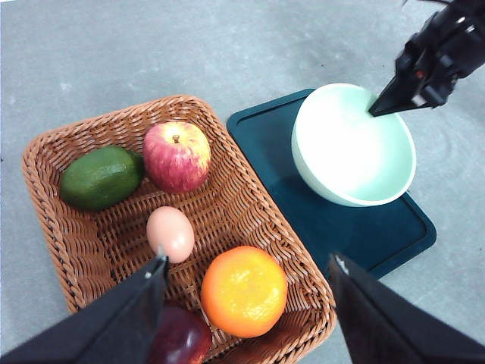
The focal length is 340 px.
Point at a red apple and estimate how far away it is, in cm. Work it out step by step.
Position in the image: (176, 157)
Opposite edges: (176, 121), (176, 192)
Apparent span = 192 - 121 = 71 px
True span ≈ 7.6 cm
Distance from the camera = focal length × true span / apparent span = 340 × 7.6 / 71 = 36.4 cm
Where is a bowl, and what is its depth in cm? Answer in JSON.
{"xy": [352, 148], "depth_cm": 43.7}
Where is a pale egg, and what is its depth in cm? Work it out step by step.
Position in the image: (170, 234)
Opposite edges: (148, 220), (193, 247)
Apparent span = √((193 - 148)² + (247 - 220)²) = 52 px
True span ≈ 5.2 cm
Distance from the camera = focal length × true span / apparent span = 340 × 5.2 / 52 = 34.0 cm
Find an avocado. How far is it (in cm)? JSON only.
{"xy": [101, 177], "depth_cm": 33.5}
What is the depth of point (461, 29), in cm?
31.1
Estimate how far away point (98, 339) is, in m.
0.08
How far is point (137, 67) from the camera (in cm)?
50.2
